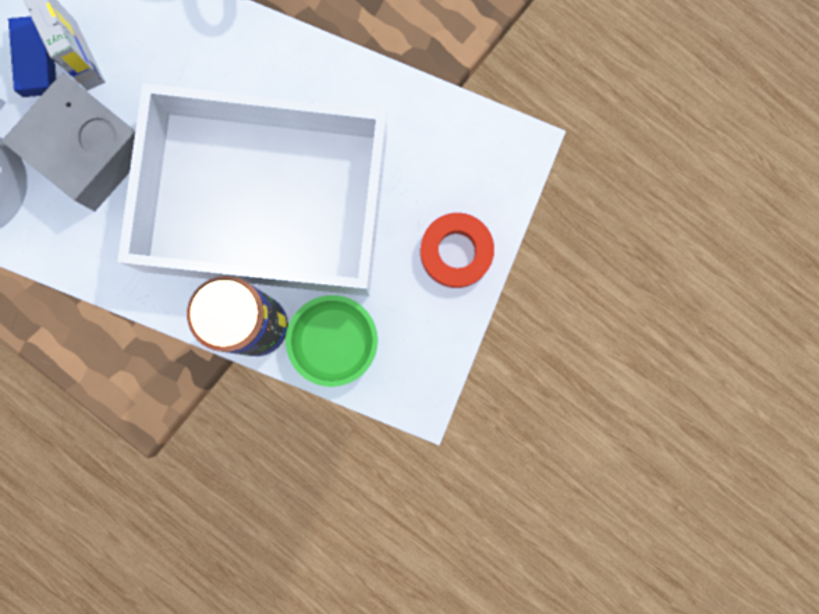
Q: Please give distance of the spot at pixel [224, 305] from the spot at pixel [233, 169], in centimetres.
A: About 18.2 centimetres.
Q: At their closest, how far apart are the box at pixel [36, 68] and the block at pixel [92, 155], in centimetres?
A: About 1.5 centimetres.
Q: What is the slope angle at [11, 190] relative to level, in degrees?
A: About 90°.
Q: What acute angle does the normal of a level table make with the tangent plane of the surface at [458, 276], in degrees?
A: About 90°.
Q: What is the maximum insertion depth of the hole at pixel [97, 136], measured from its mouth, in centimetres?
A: About 0.4 centimetres.
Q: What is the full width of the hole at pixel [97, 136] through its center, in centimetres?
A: About 3.0 centimetres.
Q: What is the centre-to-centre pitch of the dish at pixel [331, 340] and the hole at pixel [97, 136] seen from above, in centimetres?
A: About 24.8 centimetres.
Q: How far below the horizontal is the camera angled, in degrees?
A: About 85°.
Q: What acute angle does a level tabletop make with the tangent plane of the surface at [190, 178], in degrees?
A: About 0°.
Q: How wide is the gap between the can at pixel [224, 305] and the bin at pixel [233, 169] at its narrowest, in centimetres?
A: About 0.9 centimetres.
